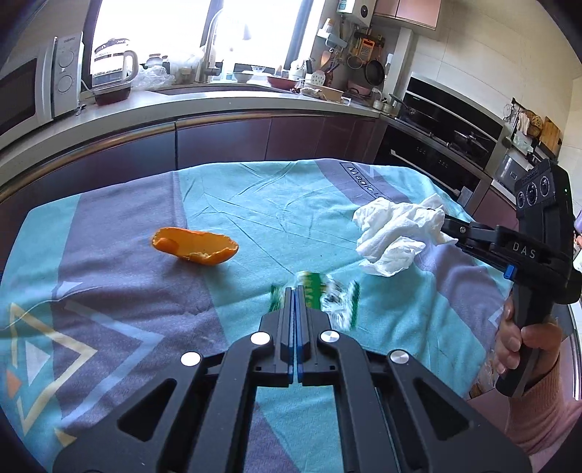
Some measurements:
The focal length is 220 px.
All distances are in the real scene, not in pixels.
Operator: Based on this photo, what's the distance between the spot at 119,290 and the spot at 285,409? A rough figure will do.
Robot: 167 mm
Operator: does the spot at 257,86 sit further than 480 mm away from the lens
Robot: Yes
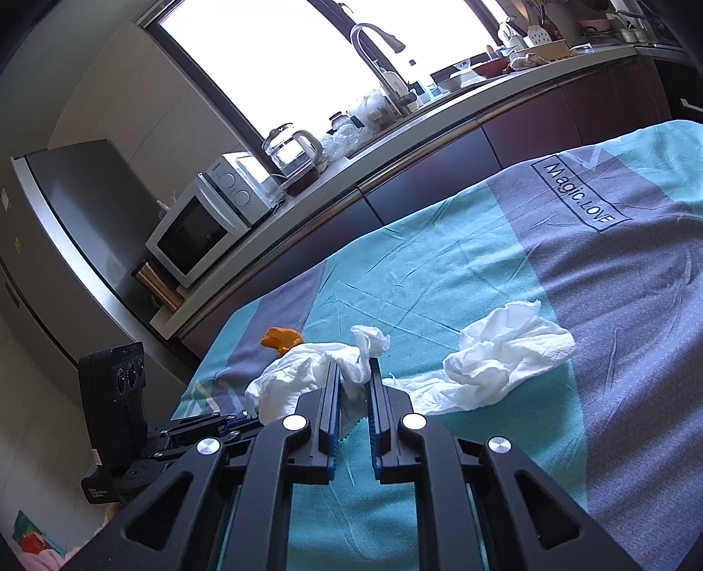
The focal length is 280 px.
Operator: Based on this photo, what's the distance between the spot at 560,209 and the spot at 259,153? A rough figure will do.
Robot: 1177 mm
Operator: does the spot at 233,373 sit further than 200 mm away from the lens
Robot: Yes
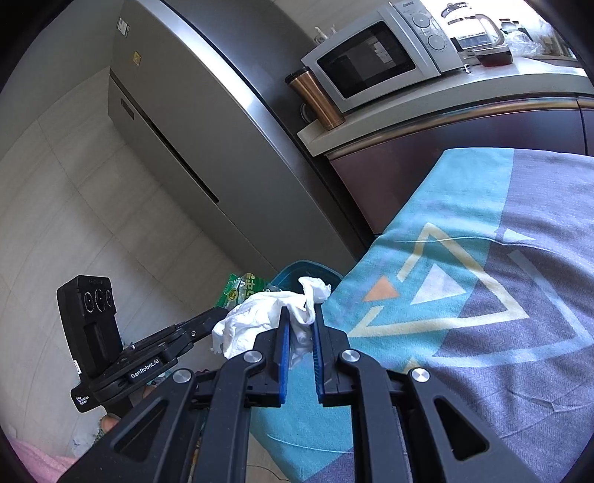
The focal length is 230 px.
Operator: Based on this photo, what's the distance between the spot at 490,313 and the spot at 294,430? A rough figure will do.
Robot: 178 mm
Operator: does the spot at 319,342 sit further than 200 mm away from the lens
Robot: No
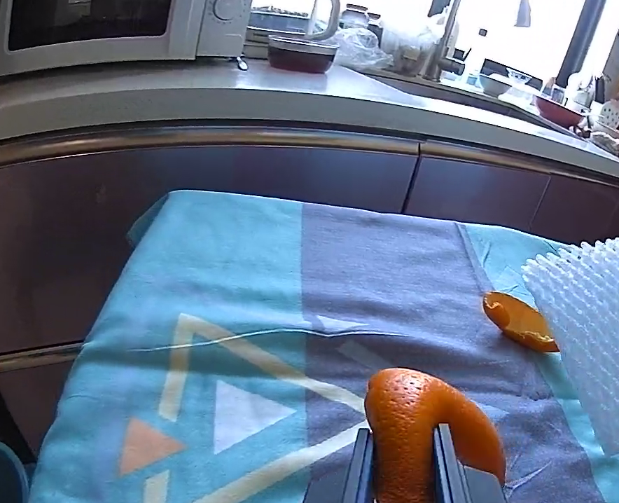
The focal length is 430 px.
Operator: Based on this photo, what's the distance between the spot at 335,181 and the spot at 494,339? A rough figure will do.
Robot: 389 mm
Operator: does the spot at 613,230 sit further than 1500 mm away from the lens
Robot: No
